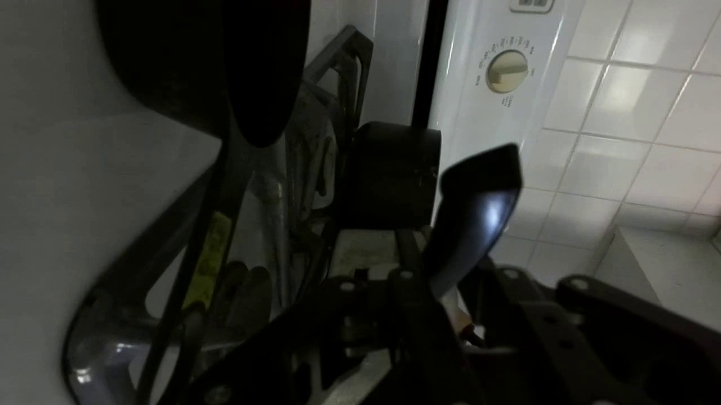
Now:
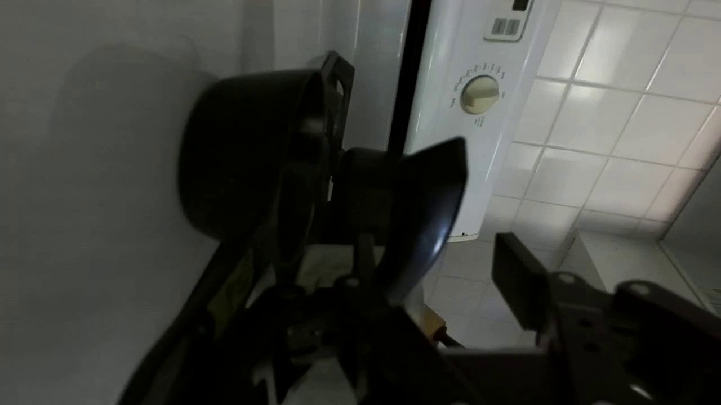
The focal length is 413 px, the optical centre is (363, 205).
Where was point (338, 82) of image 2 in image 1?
[356, 57]
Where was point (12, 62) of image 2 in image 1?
out of view
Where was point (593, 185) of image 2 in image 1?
[635, 176]
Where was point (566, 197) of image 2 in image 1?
[605, 189]
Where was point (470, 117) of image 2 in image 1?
[497, 96]
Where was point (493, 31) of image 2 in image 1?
[520, 2]
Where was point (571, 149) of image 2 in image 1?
[609, 137]
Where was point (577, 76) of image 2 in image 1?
[614, 56]
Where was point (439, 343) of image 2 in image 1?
[466, 342]
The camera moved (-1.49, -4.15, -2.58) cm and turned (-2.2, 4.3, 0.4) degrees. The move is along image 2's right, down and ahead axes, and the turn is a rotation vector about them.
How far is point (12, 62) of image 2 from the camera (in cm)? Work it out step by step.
In image 1: out of view, so can't triangulate
Depth by eye ≈ 7.2 cm
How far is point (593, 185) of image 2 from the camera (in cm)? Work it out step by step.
In image 1: (635, 176)
Lens distortion: small
With the camera's turn undone = (635, 176) rotated by (2.2, -4.3, -0.4) degrees = (593, 160)
Shift in y = 160 - 185 = -25 px
Pixels from centre = 160 - 205 = -45 px
Depth = (focal length * move down - pixels from centre * move ahead) / shift = (413 * (-4.15) - (-45) * (-2.58)) / (-25) = (-1713.95 - 116.1) / (-25) = -1830.05 / (-25) = 73.2 cm
